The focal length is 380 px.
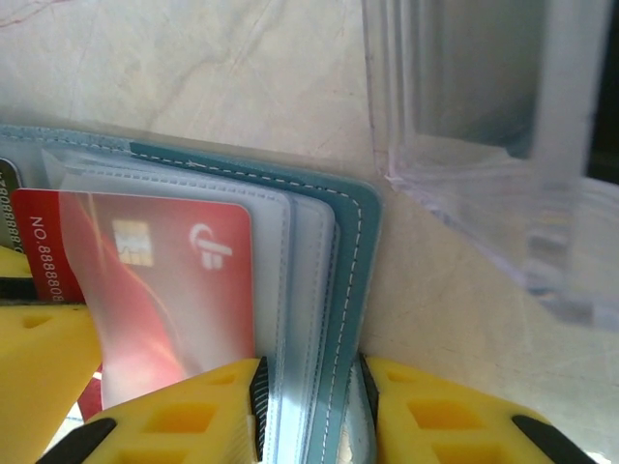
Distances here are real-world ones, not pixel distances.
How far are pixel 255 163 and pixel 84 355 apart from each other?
0.063m

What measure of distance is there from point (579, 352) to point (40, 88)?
0.436 feet

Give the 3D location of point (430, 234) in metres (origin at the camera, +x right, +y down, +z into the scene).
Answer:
(0.025, 0.000, 0.074)

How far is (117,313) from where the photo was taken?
0.308ft

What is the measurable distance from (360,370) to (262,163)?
0.049 meters

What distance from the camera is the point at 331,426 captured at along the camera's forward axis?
0.093 metres

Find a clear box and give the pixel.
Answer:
(464, 146)

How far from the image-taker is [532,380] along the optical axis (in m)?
0.080

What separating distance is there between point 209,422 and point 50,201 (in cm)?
5.8

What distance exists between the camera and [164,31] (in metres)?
0.076

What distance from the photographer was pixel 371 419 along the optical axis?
70mm

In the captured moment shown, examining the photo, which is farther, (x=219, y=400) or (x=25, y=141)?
(x=25, y=141)

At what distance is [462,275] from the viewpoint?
76 mm

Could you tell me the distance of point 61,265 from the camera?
8.9 cm

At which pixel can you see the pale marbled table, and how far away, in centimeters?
(193, 69), 7.7 centimeters

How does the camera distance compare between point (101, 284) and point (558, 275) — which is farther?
point (101, 284)

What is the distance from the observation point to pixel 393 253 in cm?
7.8

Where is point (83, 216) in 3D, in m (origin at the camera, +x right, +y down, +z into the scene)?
(-0.049, -0.004, 0.084)
